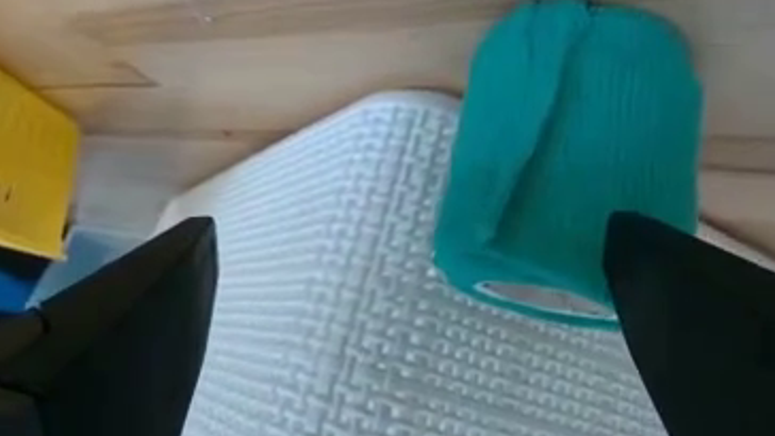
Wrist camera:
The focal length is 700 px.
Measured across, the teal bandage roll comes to 46 millimeters.
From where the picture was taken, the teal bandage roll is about 123 millimeters away.
